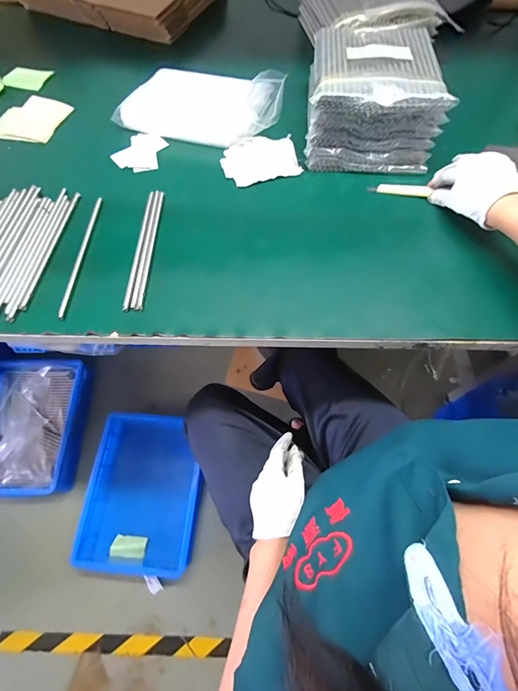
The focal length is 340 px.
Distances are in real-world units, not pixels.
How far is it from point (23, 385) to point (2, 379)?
0.250 ft

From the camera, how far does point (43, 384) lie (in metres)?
1.078

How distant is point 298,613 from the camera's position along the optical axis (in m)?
0.208

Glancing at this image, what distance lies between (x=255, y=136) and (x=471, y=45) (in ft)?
1.848

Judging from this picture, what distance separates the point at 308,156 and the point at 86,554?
3.571ft

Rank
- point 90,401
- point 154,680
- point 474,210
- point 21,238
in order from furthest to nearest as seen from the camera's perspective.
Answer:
point 90,401 → point 154,680 → point 21,238 → point 474,210

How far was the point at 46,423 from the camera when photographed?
1041 mm

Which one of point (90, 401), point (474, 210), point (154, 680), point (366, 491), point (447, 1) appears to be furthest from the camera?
point (90, 401)

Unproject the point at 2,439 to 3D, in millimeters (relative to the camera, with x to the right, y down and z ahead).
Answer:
(-742, 272, 975)

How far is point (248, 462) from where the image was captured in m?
0.549

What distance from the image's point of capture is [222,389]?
2.035 feet

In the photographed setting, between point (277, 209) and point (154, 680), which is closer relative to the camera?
point (277, 209)

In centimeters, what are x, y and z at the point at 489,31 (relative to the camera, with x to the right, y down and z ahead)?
(49.5, -67.5, 72.5)

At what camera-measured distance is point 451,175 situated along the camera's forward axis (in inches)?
19.10

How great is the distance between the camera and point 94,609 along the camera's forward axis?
0.918 meters

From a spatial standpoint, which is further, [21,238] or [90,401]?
[90,401]

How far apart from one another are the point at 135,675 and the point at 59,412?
28.77 inches

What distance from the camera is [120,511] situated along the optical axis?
980 millimetres

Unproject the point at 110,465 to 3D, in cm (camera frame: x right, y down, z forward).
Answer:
(-43.9, 35.5, 100.1)

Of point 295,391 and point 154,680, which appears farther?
point 154,680

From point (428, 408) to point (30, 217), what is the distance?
117.1cm

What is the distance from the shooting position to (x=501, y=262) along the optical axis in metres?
0.463

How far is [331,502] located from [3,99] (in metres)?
0.895
